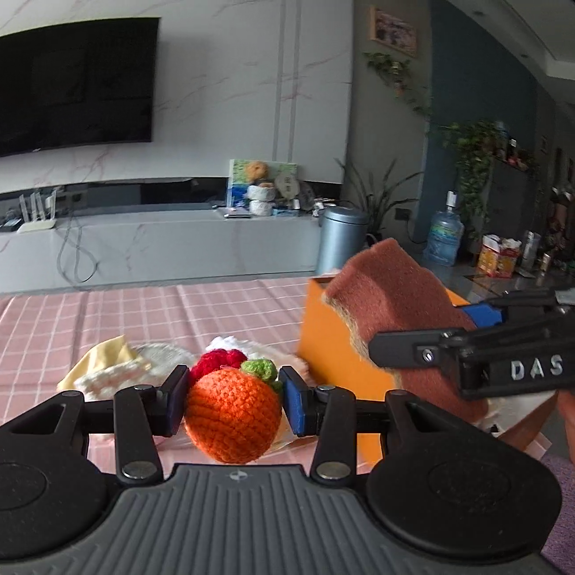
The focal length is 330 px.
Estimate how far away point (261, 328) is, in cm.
51.6
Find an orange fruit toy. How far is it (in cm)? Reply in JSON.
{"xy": [232, 412], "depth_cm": 11.3}
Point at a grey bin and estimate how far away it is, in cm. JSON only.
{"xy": [343, 238], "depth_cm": 159.5}
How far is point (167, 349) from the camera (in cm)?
41.5
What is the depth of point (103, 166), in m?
1.544
